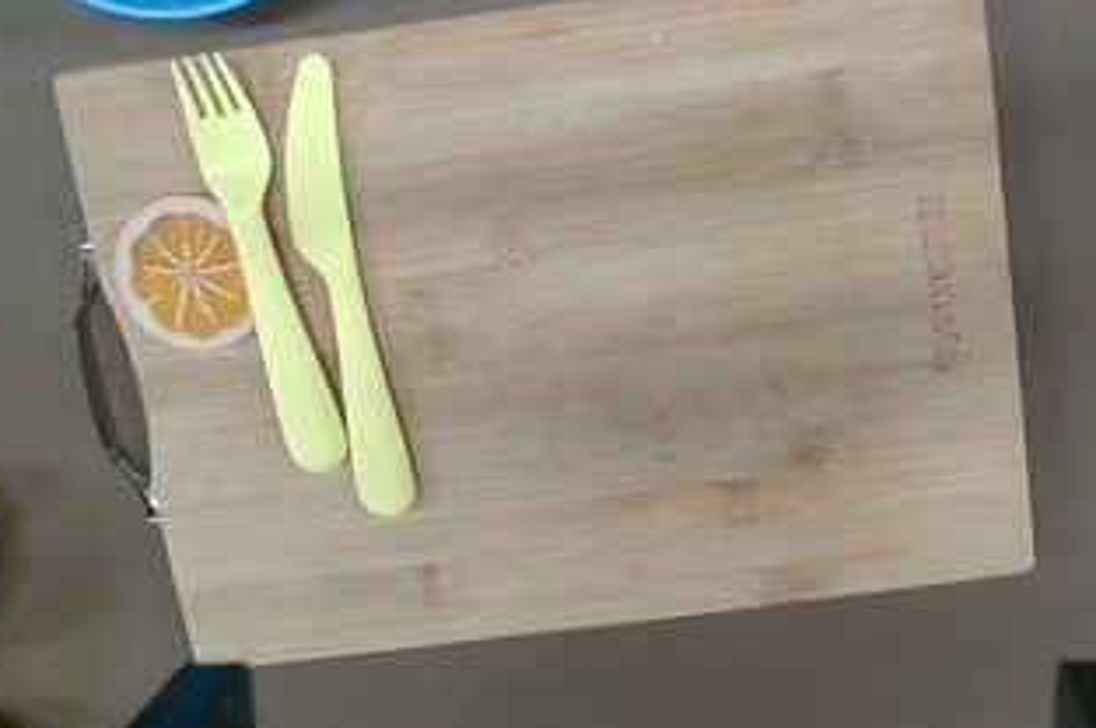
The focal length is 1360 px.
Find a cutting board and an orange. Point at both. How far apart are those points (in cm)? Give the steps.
Cutting board: pixel (681, 232), depth ≈ 48.9 cm
Orange: pixel (176, 267), depth ≈ 48.7 cm
Gap across the image ≈ 18.2 cm
Depth gap = 48.9 - 48.7 = 0.2 cm
Straight-line distance = sqrt(gap across the image^2 + depth gap^2) = sqrt(18.2^2 + 0.2^2) = 18.2 cm
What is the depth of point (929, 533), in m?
0.513
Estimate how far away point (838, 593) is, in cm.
51.7
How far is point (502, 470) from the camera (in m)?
0.509
